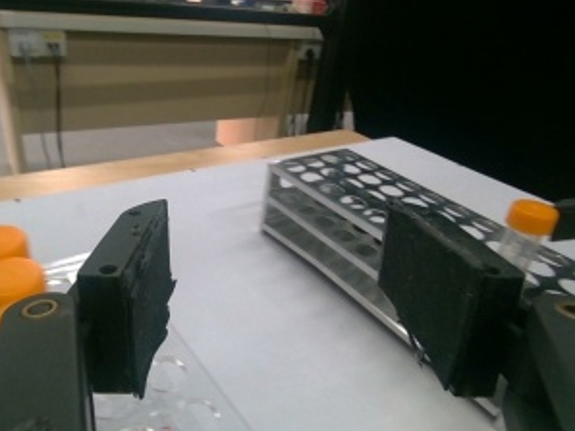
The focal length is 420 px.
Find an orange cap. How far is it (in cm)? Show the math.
Pixel: (533, 215)
Edge pixels: (527, 232), (537, 202)
Apparent size = √((537 - 527)² + (232 - 202)²) = 32 px
True size ≈ 1.6 cm
Depth = focal length · true size / apparent size = 420 · 1.6 / 32 = 21.0 cm
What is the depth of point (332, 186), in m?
0.34
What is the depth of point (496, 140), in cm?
113.8
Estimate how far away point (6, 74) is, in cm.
138.6
